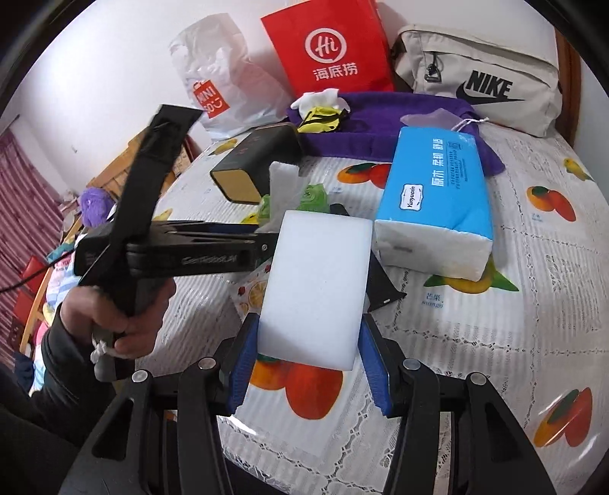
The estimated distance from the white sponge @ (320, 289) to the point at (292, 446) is 12.1 cm.
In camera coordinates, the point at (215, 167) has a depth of 28.8 cm.
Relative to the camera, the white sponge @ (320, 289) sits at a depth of 11.8 cm.
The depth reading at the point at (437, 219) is 13.8 cm.
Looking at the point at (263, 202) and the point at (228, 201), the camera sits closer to the point at (263, 202).
